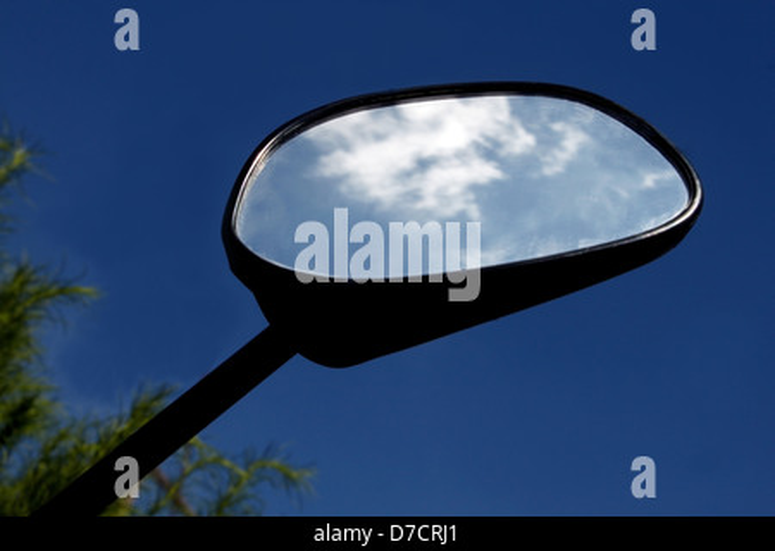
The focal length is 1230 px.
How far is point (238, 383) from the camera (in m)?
0.282
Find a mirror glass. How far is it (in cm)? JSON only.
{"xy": [453, 188], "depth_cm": 42.7}
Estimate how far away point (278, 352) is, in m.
0.287
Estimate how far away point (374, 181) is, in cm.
41.7
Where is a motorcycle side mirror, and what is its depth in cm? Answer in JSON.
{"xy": [419, 233], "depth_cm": 37.6}
